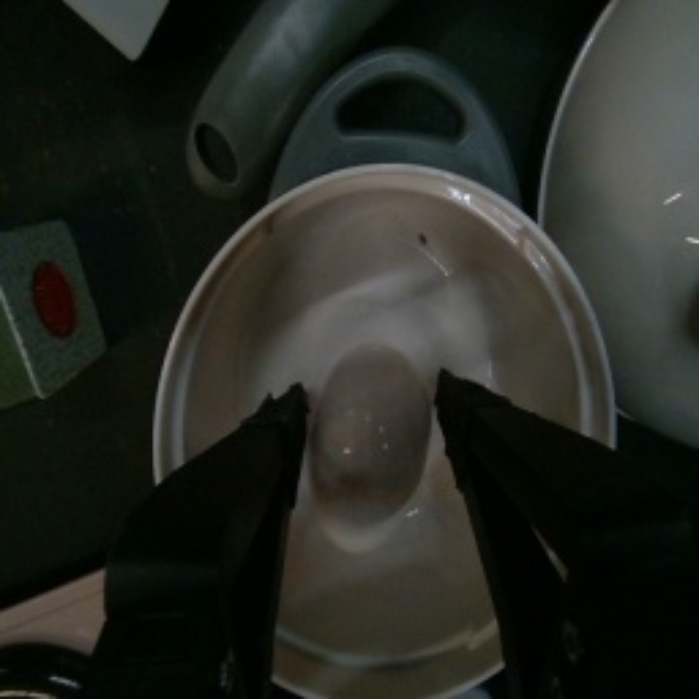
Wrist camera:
Can you tell how far pixel (443, 643) is from the camera?
[1] 27.3 centimeters
[2] 12.8 centimeters
[3] 6.0 centimeters
=> [2]
Can you tell how far pixel (211, 673) is from the camera?
[1] 4.2 centimeters
[2] 6.6 centimeters
=> [2]
Can you tell how far pixel (585, 451) is from the camera?
[1] 0.9 centimeters
[2] 8.9 centimeters
[3] 2.0 centimeters
[4] 4.2 centimeters
=> [2]
Can you tell how far pixel (165, 593) is from the camera?
[1] 4.5 centimeters
[2] 7.0 centimeters
=> [2]
Can you tell how far pixel (208, 623) is from the camera?
[1] 7.0 centimeters
[2] 45.6 centimeters
[3] 13.1 centimeters
[4] 24.4 centimeters
=> [1]
Can you tell how far pixel (432, 667) is from the camera?
[1] 12.4 centimeters
[2] 18.6 centimeters
=> [1]
